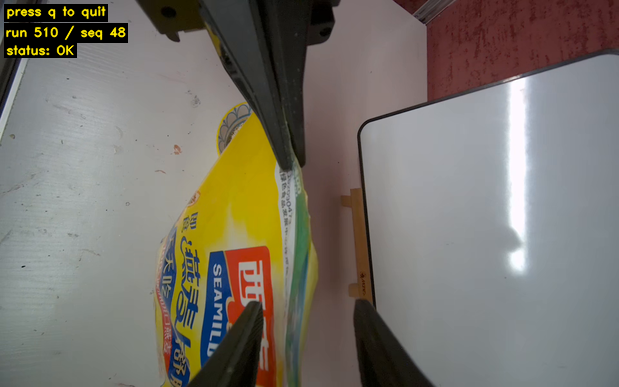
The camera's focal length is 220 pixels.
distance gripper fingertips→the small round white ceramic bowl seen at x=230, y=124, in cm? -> Estimated at 27.7 cm.
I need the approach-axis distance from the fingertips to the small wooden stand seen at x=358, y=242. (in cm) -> Something like 22.9 cm.
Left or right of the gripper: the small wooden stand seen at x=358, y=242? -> For the small wooden stand seen at x=358, y=242, it's right.
